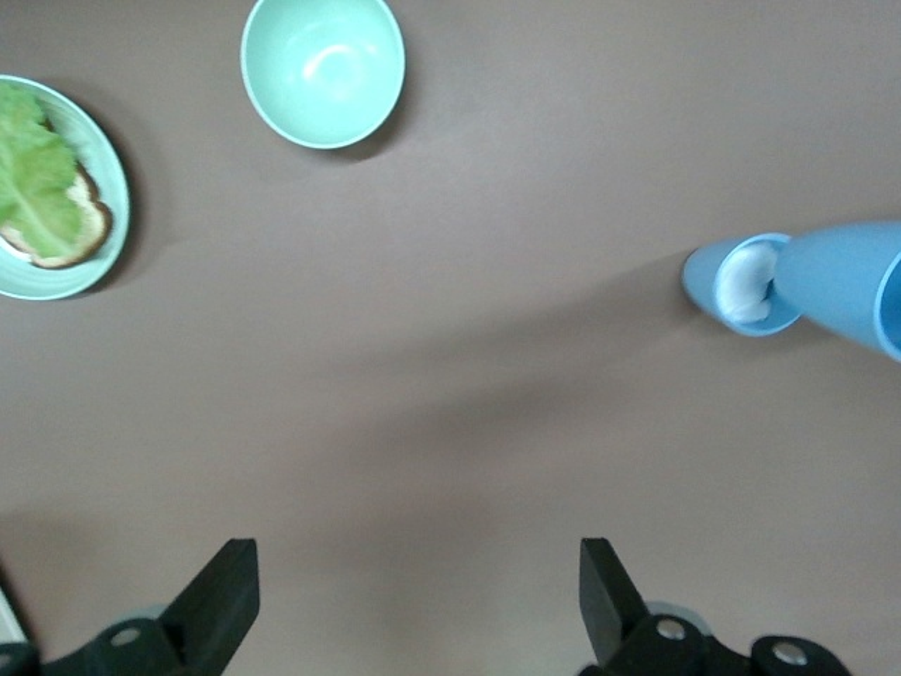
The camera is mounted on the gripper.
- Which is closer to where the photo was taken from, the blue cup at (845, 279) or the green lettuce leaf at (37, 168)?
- the blue cup
